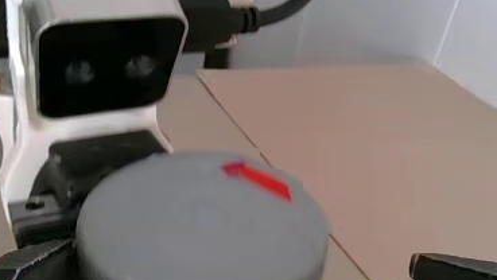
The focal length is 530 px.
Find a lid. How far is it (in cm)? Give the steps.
Location: (201, 237)
Endpoints: (78, 245), (327, 245)
Apparent size = 327 − 78 = 249 px
Physical size ≈ 4.6 cm
Depth = focal length × physical size / apparent size = 530 × 4.6 / 249 = 9.8 cm
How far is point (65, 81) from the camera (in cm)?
14.3
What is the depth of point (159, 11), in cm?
13.7
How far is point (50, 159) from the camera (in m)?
0.163
